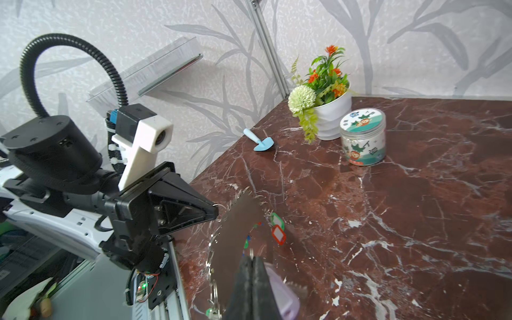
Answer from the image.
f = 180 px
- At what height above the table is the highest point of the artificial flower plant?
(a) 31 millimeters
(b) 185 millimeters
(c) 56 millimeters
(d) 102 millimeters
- b
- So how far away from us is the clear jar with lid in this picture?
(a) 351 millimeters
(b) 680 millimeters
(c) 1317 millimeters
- a
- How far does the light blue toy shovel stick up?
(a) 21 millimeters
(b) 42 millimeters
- a
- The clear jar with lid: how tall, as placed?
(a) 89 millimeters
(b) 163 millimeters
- a
